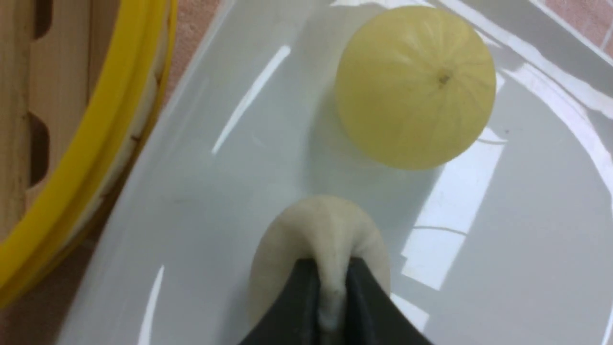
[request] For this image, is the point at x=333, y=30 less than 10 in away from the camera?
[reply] Yes
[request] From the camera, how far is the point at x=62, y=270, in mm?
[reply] About 136 mm
